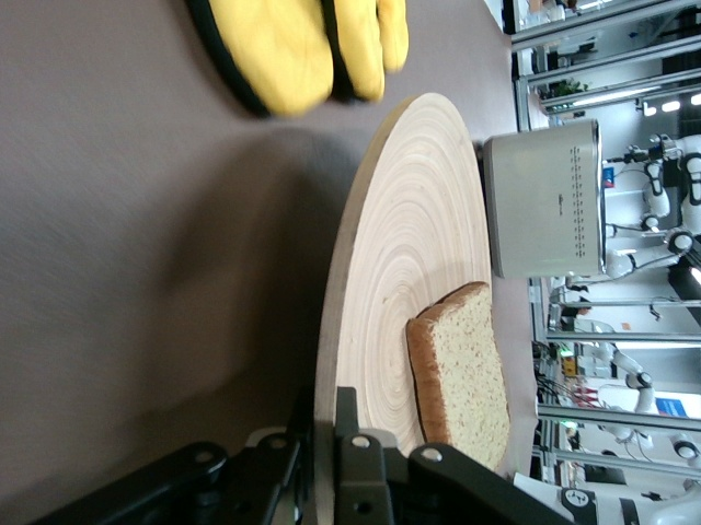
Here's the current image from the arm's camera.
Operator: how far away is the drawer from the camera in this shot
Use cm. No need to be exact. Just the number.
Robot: Not in this picture.
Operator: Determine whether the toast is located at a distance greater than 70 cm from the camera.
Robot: Nope.
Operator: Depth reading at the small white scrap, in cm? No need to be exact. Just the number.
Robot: No small white scrap visible.
